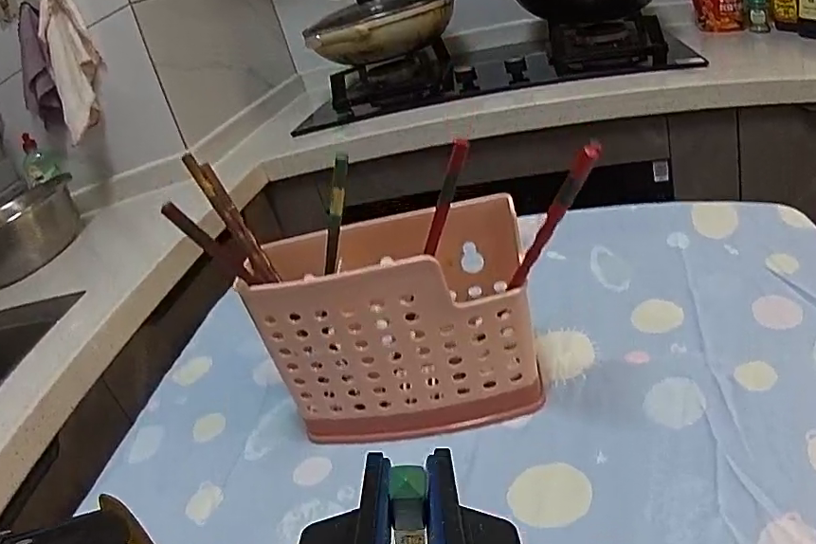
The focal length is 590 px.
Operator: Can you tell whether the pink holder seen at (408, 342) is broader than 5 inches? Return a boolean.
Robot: true
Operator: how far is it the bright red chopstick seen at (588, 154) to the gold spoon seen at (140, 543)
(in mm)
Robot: 271
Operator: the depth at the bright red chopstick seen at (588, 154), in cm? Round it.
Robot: 27
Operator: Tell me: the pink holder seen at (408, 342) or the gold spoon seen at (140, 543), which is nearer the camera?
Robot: gold spoon
